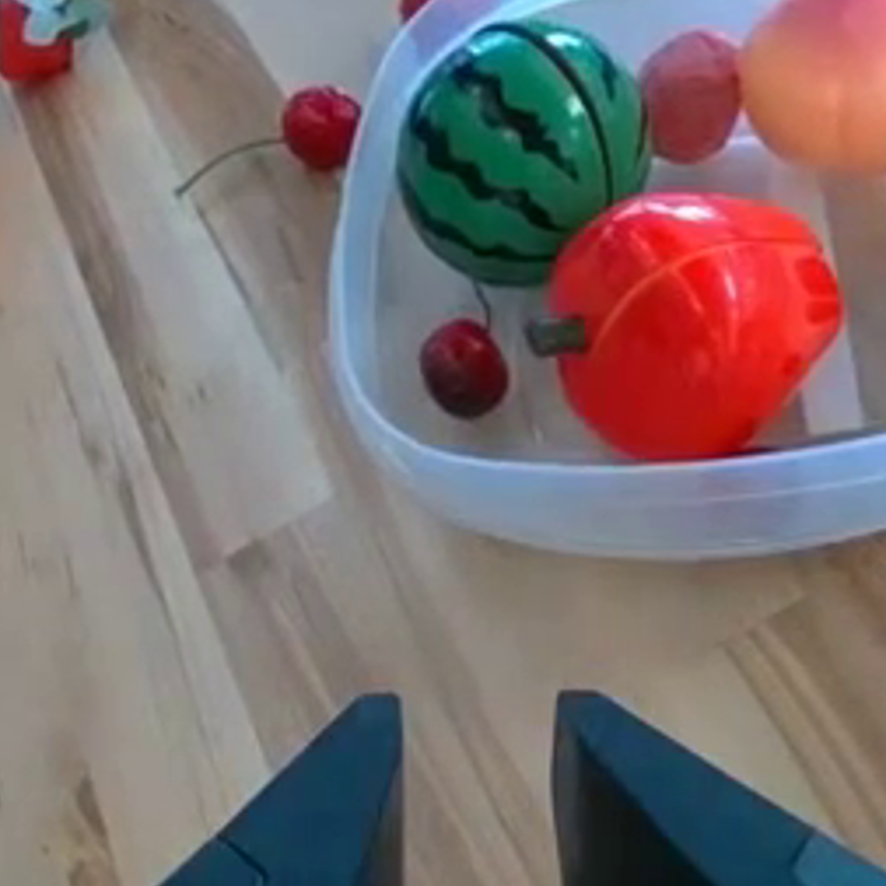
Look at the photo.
[request] Taking the small pink fruit at column 691, row 71 as the fixed target, in which direction, right or left, must the dark-striped green watermelon at column 527, row 117 travel within the frame? Answer in JSON.
[reply] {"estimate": "right"}
[request] For the peach-coloured ball at column 870, row 54 to end up at the red fruit at column 467, row 369, does it shift right or left? Answer in JSON.
[reply] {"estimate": "left"}
[request] In image coordinates, must the red fruit at column 467, row 369 move up or down to reach the small pink fruit at column 691, row 71? Answer in JSON.
[reply] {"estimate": "up"}
[request] Is the dark-striped green watermelon at column 527, row 117 too big across to fit between gripper fingers set to 10 cm? Answer in JSON.
[reply] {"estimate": false}
[request] In image coordinates, must the red fruit at column 467, row 369 move up or down to reach the peach-coloured ball at column 870, row 54? Answer in JSON.
[reply] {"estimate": "up"}
[request] On screen, must the dark-striped green watermelon at column 527, row 117 move down or up to reach the red fruit at column 467, row 369? Answer in JSON.
[reply] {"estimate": "down"}
